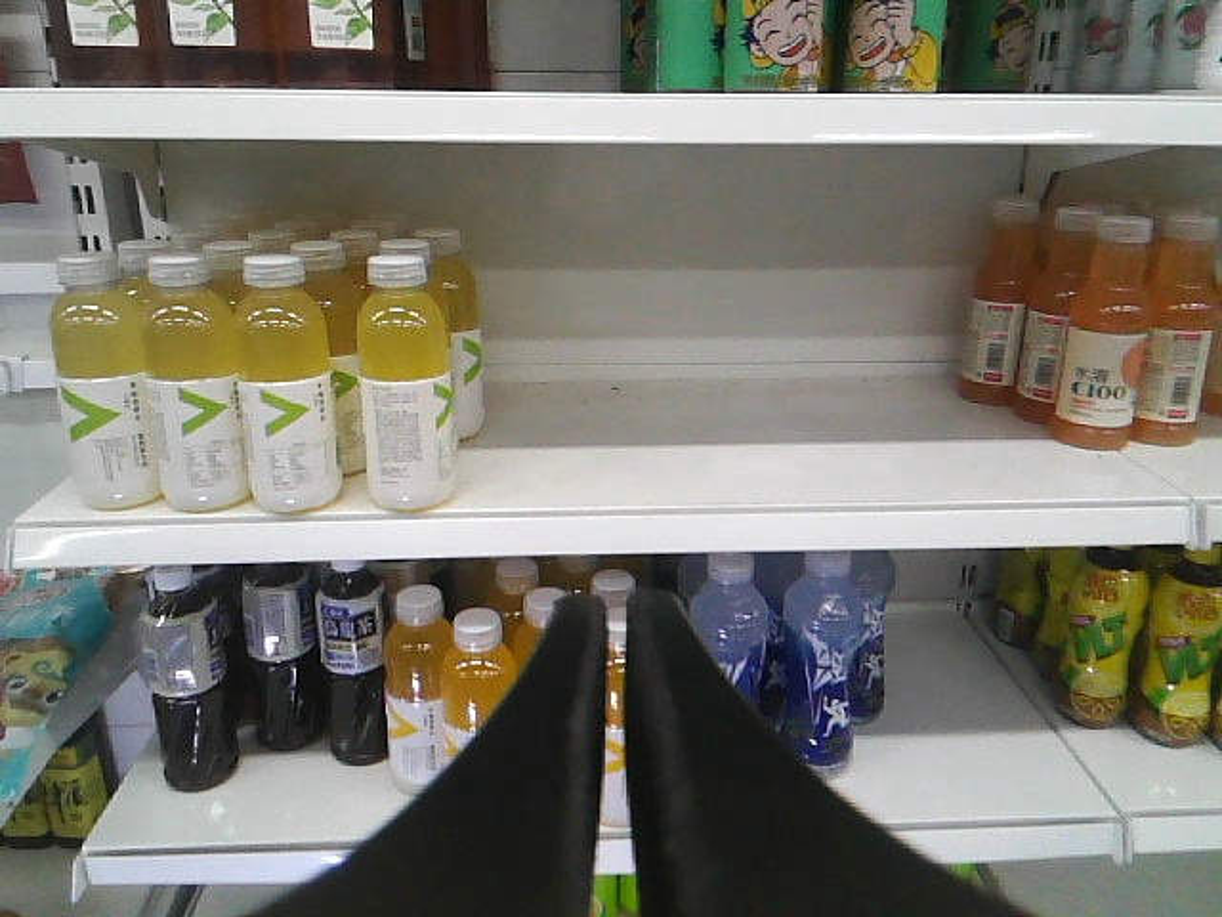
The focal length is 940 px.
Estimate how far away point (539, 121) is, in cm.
60.6
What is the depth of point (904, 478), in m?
0.768
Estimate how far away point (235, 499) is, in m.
0.699
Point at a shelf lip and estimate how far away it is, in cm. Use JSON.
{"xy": [1180, 119], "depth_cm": 62.7}
